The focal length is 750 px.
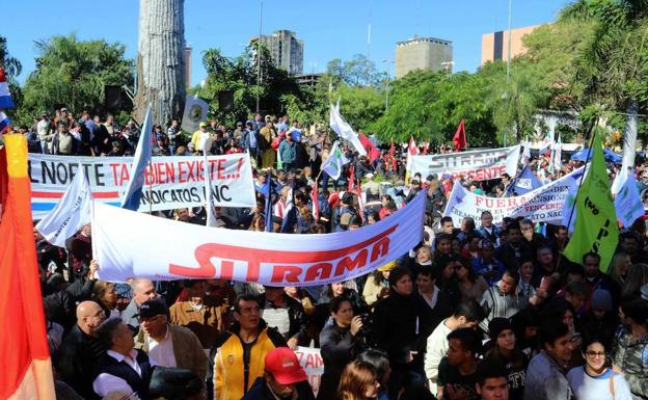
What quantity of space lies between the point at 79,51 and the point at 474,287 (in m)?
59.6

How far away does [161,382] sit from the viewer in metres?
3.96

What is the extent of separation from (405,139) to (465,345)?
38.1m

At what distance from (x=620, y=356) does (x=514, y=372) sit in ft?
2.81

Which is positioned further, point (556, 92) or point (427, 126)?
point (556, 92)

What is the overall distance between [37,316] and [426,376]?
12.5 ft

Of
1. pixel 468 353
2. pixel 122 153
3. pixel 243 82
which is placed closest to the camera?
pixel 468 353

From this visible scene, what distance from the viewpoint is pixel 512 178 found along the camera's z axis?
1681cm

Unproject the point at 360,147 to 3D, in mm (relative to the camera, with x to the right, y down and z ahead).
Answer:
(912, -1310, 18656)

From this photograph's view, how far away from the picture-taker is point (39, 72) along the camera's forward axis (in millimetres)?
57219

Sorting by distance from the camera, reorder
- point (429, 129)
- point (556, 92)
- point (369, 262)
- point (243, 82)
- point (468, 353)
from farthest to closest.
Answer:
1. point (556, 92)
2. point (429, 129)
3. point (243, 82)
4. point (369, 262)
5. point (468, 353)

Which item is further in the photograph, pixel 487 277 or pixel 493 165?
pixel 493 165

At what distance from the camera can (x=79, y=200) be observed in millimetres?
8172

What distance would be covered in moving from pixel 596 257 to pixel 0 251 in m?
6.66

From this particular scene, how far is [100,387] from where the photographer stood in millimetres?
4398

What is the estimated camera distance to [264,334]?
17.1ft

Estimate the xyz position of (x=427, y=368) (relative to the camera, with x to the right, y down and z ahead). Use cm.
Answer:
(77, 125, 559)

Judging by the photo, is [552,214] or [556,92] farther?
[556,92]

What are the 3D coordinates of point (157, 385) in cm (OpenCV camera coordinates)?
(-87, 97, 394)

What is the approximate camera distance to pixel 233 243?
5.48 m

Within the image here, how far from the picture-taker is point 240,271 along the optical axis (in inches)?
216

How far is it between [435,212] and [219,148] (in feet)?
21.0

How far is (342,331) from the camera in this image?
18.4 ft
